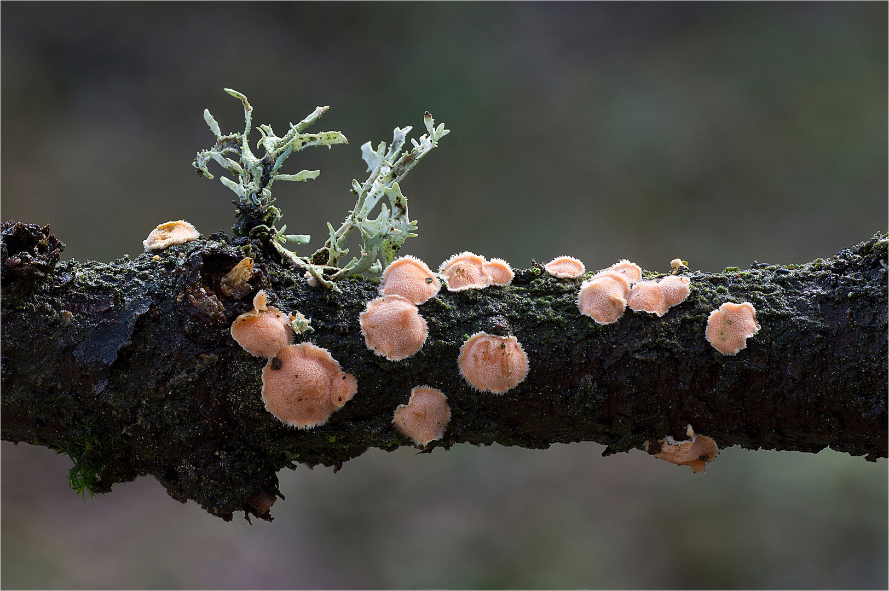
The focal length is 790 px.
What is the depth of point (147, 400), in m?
0.047
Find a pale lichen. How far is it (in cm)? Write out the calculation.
Pixel: (359, 218)
Endpoints: (196, 159), (416, 223)
Span in the image = sqrt((416 - 196)**2 + (223 - 159)**2) = 229 px
True span ~ 1.6 cm
Depth = focal length * true span / span in the image = 790 * 1.6 / 229 = 5.5 cm
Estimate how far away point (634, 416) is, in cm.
4.7
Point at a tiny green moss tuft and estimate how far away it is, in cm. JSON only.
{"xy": [88, 459], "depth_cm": 4.9}
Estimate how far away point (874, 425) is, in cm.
4.4
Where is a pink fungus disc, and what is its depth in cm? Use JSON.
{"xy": [305, 386], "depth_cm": 4.6}
